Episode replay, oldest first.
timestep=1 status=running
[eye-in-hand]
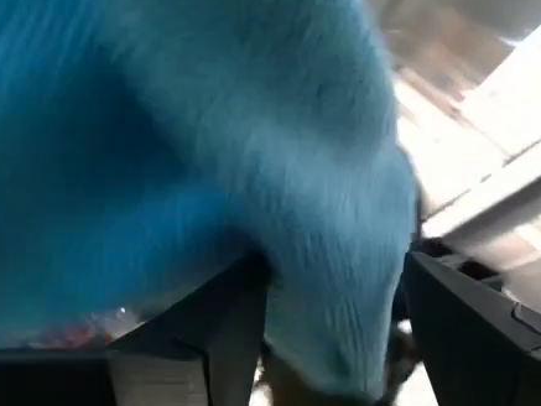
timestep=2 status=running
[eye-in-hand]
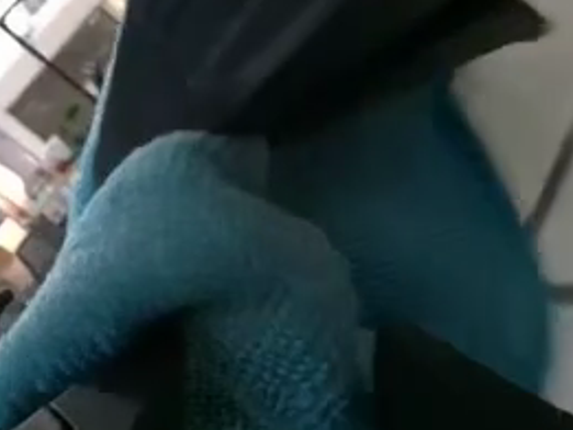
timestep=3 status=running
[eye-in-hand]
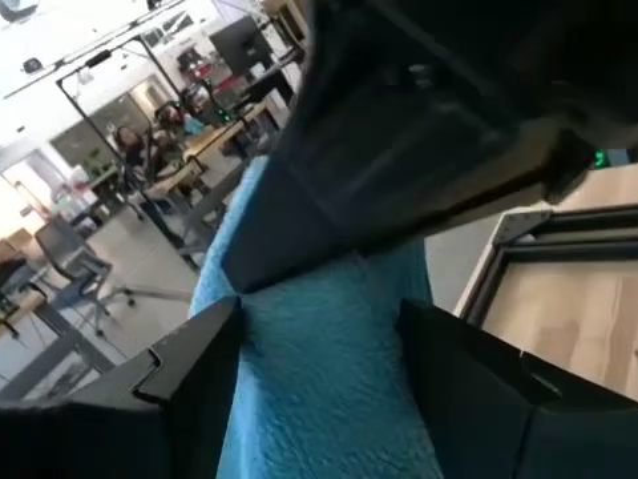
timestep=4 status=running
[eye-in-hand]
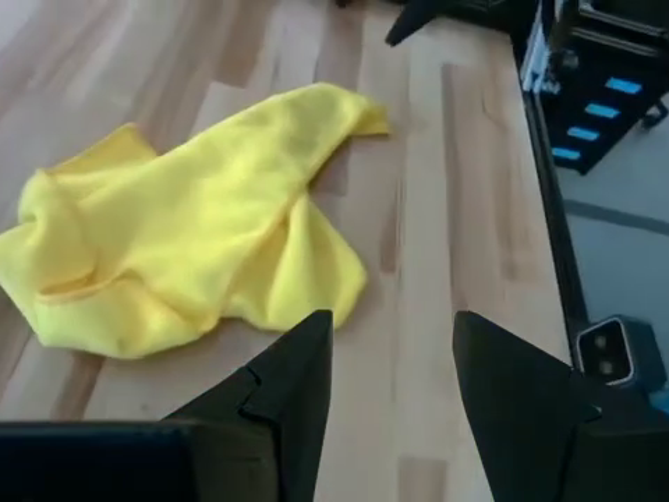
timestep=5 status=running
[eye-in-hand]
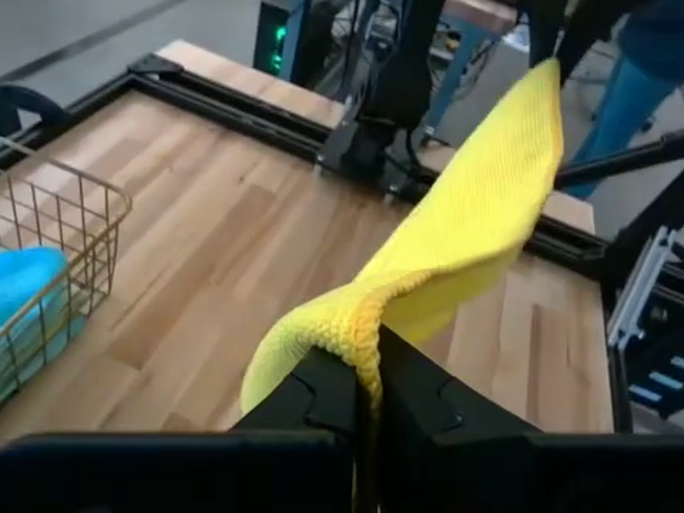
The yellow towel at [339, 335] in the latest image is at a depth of 8.4cm.
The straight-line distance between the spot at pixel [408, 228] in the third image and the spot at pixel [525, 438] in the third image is 4.7cm.
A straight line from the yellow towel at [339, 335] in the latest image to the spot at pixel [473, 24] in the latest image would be 147.4cm long.
